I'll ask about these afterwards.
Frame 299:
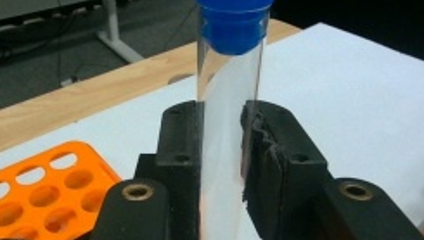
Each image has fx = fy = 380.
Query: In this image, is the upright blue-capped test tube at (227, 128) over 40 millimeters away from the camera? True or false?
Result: true
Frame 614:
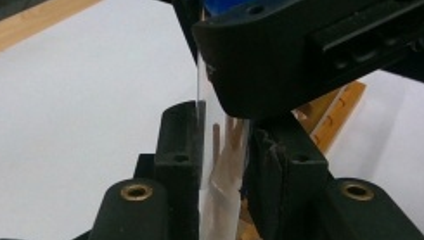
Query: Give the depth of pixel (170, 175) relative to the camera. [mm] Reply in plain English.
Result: Looking through the camera, pixel (170, 175) is about 76 millimeters away.
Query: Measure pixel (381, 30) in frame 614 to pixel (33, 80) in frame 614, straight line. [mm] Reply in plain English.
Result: The distance separating pixel (381, 30) in frame 614 and pixel (33, 80) in frame 614 is roughly 353 millimeters.
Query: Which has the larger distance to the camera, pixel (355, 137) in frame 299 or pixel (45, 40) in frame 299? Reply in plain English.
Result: Of pixel (355, 137) in frame 299 and pixel (45, 40) in frame 299, the one sitting further away is pixel (45, 40) in frame 299.
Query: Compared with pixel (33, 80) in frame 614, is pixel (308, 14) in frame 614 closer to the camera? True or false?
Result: true
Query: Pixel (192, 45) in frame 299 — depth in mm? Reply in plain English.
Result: From where the picture was taken, pixel (192, 45) in frame 299 is about 541 millimeters away.
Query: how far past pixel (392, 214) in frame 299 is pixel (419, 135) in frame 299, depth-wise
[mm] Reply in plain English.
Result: The camera's distance to pixel (419, 135) in frame 299 is greater than its distance to pixel (392, 214) in frame 299 by 301 millimeters.
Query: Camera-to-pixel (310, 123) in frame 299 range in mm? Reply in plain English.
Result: Pixel (310, 123) in frame 299 is at a depth of 373 millimeters.
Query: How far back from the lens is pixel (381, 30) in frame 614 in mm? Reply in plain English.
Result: The z-distance from the camera to pixel (381, 30) in frame 614 is 73 millimeters.
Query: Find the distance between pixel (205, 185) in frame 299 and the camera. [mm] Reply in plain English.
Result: Relative to the camera, pixel (205, 185) in frame 299 sits at a depth of 83 millimeters.
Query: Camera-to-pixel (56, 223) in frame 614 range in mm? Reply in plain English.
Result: Pixel (56, 223) in frame 614 sits 243 millimeters from the camera.
